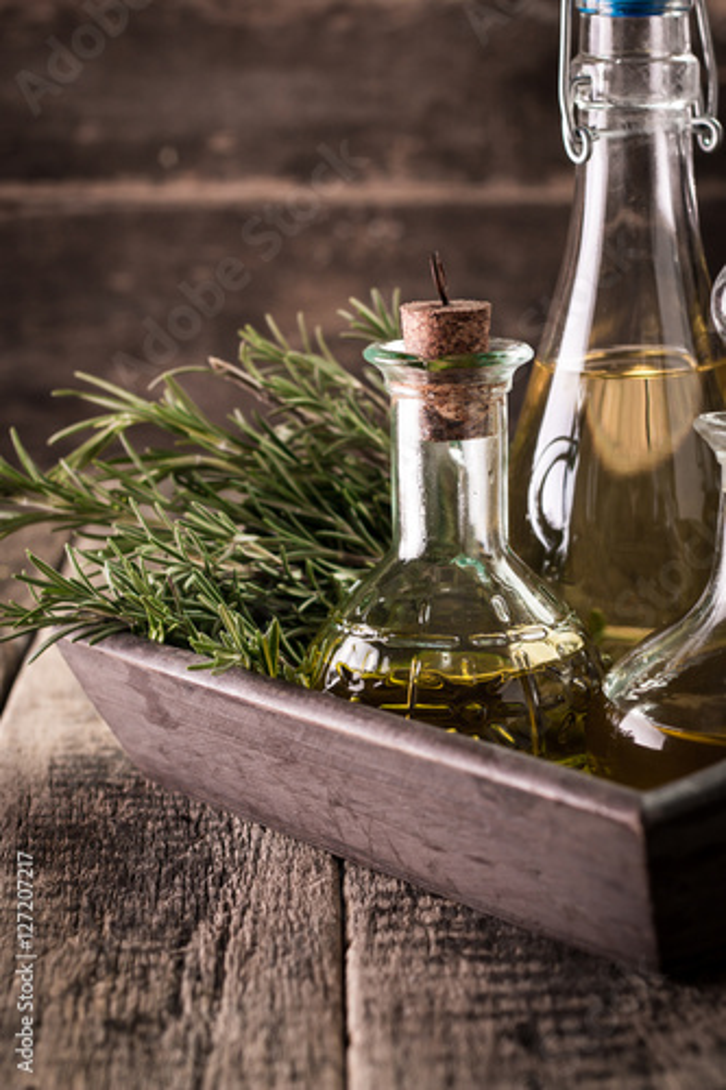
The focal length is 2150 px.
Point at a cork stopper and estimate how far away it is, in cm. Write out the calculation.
Position in the image: (450, 386)
Endpoints: (437, 253), (454, 441)
Size in the image = sqrt((454 - 437)^2 + (441 - 253)^2) = 189 px
True size: about 5.2 cm
Depth = focal length * true size / size in the image = 2150 * 5.2 / 189 = 59.2 cm
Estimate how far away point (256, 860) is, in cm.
62.0
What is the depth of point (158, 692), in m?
0.626
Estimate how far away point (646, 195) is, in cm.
65.3
